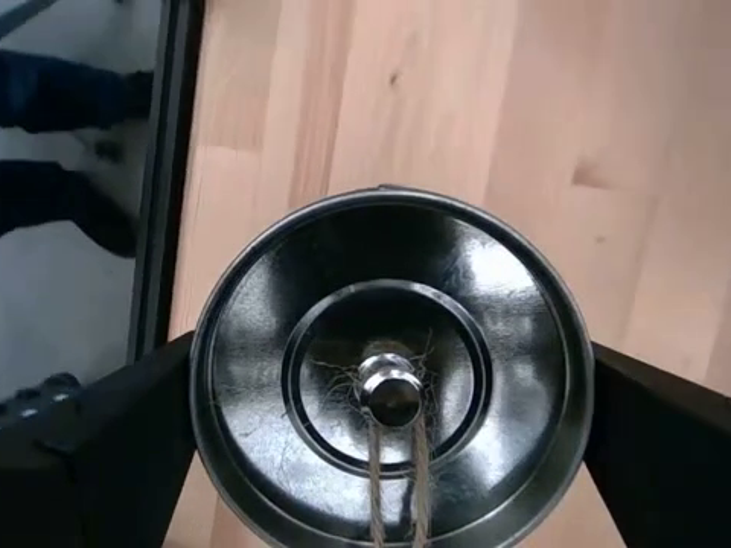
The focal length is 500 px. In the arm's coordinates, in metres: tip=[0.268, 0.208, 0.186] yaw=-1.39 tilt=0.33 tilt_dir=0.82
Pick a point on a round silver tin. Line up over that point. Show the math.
Round silver tin: pixel (387, 305)
Spot straight below the gripper: (389, 356)
Error right in the image ≈ 0.002 m
Error up in the image ≈ 0.014 m
Image right, in the arm's axes = (cos(yaw), sin(yaw)) = (cos(-1.39), sin(-1.39)) = (0.180, -0.984)
Image up, in the arm's axes = (-sin(yaw), cos(yaw)) = (0.984, 0.180)
Move = error right · image right + error up · image up = 0.002 · (0.180, -0.984) + 0.014 · (0.984, 0.180) = (0.014, 0.001) m
New position = tip + move = (0.268, 0.208) + (0.014, 0.001) = (0.282, 0.209) m
Length of the move = √(0.014² + 0.001²) = 0.014 m
Lined up before the move (within 0.02 m)? 0.014 < 0.02, so yes
